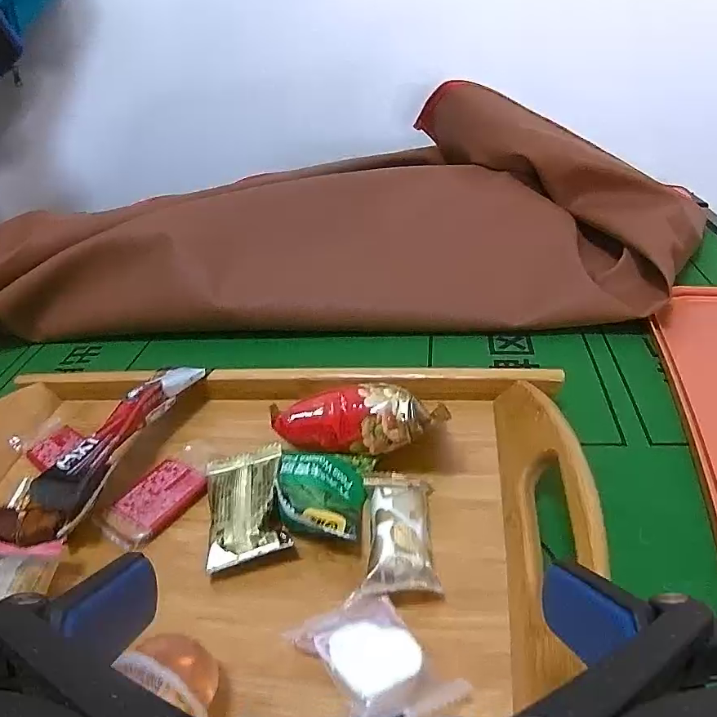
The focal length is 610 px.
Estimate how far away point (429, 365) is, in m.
0.43
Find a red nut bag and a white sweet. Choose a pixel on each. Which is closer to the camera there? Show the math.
Red nut bag: pixel (353, 416), depth ≈ 29.6 cm
White sweet: pixel (373, 656), depth ≈ 20.5 cm
Compare the depths: 20.5 < 29.6
Closer to the camera: white sweet
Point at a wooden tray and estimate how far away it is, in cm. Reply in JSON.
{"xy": [553, 420], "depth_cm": 29.5}
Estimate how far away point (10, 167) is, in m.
0.99
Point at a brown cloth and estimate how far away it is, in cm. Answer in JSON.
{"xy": [300, 252], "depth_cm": 48.7}
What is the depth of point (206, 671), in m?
0.21
